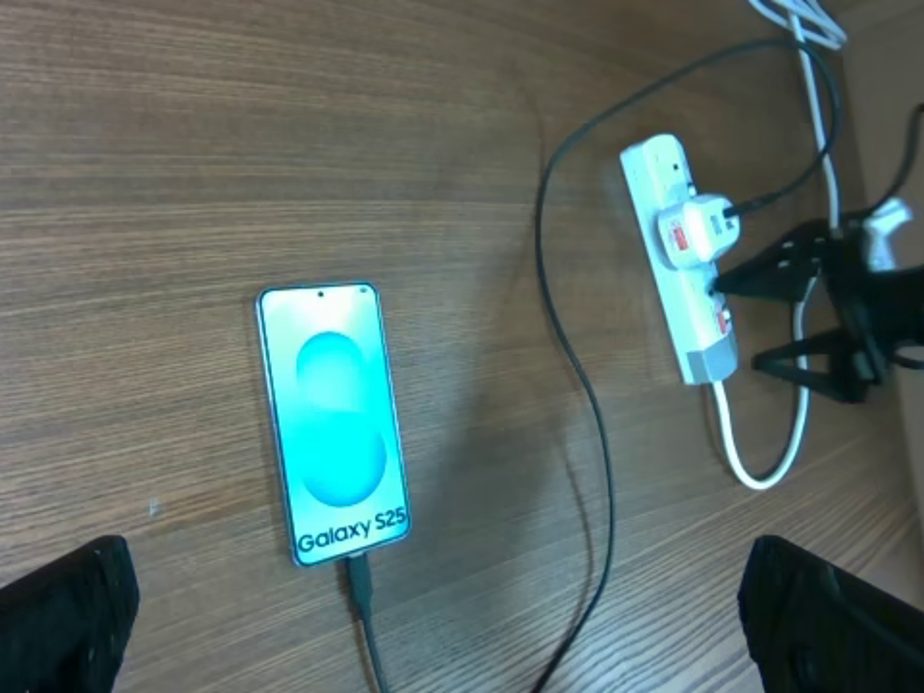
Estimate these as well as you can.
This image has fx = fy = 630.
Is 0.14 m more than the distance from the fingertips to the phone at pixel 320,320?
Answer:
No
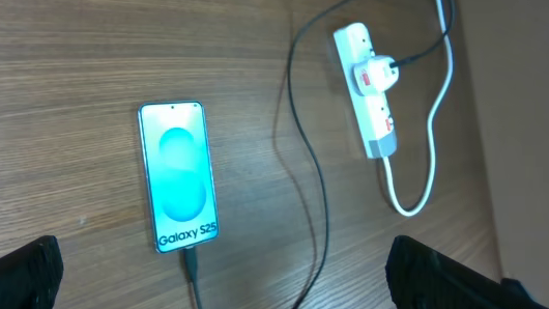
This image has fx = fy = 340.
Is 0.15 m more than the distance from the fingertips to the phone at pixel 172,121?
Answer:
No
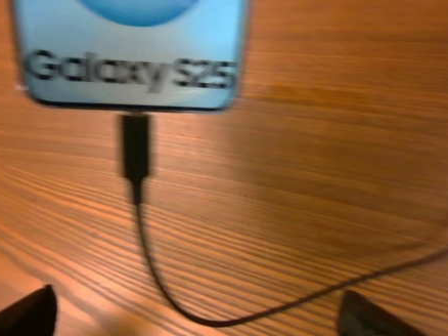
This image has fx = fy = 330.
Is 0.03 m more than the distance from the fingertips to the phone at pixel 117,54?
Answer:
No
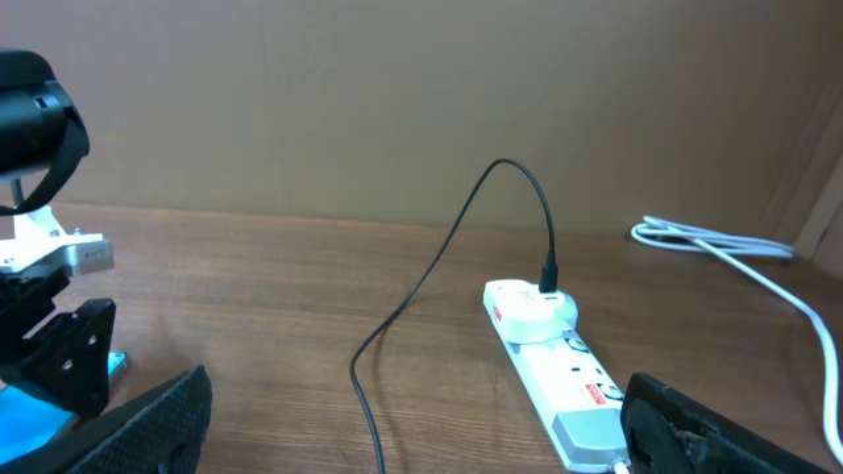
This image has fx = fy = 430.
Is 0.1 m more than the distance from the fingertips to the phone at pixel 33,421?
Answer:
No
